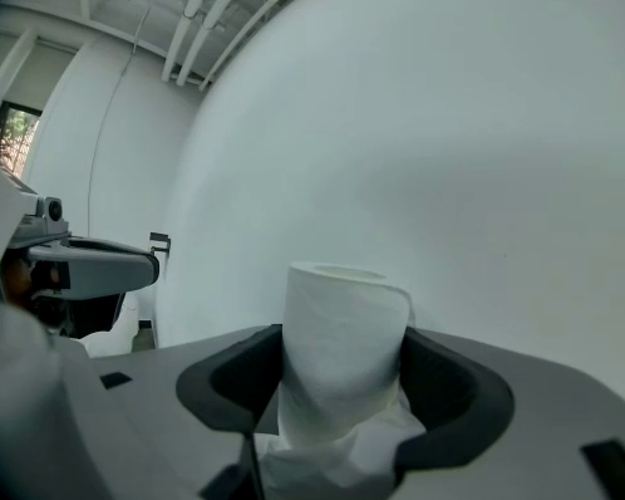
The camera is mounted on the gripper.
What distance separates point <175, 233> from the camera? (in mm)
The image puts point <175, 233> at a depth of 783 millimetres.

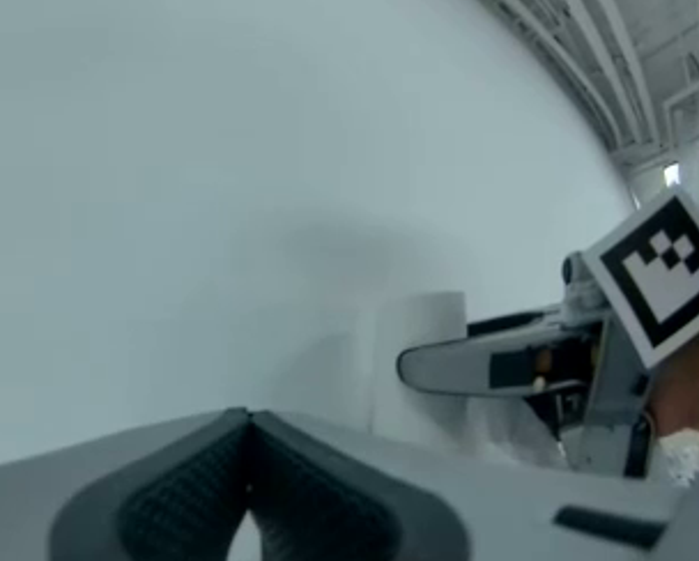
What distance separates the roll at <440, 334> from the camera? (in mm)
The image puts the roll at <440, 334> at a depth of 235 millimetres.

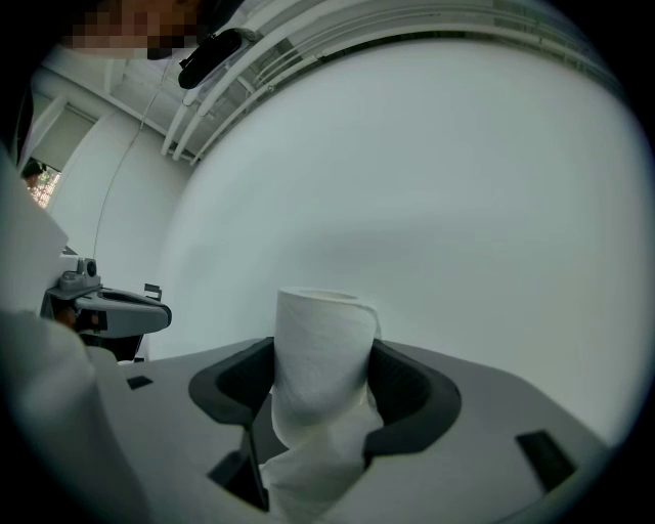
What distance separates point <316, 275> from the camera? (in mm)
The image puts point <316, 275> at a depth of 169 millimetres.

